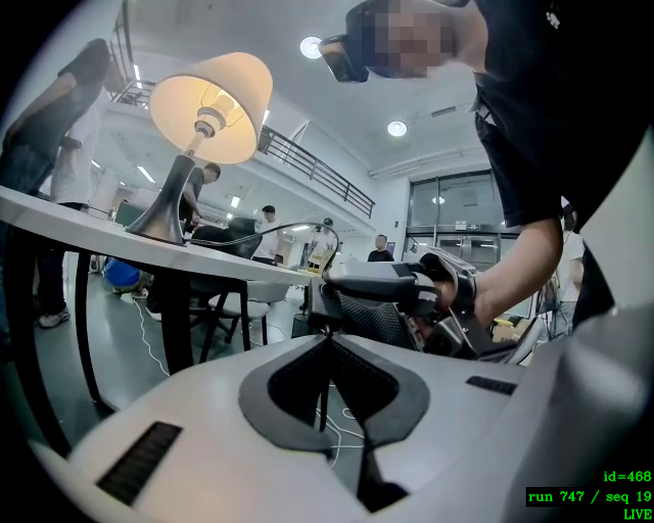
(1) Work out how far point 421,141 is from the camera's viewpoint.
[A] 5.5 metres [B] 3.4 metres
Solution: [B]
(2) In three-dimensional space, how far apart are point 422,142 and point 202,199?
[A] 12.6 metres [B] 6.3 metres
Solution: [B]
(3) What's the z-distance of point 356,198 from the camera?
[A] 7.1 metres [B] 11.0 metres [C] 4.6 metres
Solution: [C]
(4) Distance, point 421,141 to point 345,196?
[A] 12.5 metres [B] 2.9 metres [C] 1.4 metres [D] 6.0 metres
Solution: [B]
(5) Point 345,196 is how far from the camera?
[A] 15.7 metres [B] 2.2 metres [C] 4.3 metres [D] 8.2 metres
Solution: [C]
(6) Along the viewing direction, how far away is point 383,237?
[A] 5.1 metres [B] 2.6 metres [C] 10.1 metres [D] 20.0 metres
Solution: [B]
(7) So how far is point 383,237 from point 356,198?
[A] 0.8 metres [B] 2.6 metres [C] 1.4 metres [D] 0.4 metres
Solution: [B]
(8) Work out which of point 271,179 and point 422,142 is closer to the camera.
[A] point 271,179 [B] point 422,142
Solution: [A]
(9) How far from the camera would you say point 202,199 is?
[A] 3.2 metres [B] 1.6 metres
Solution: [A]
